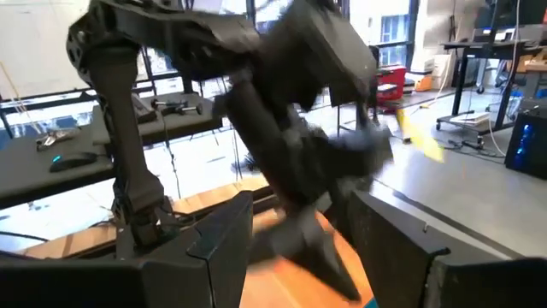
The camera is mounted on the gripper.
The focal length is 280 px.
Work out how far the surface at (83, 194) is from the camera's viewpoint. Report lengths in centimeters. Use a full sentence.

In this image, the depth of the surface at (83, 194) is roughly 260.0cm.

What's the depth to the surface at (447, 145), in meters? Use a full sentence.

The surface at (447, 145) sits 3.023m from the camera.

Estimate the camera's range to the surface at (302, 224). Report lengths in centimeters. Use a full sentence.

The surface at (302, 224) appears at a camera distance of 21.4cm.

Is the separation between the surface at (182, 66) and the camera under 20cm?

no

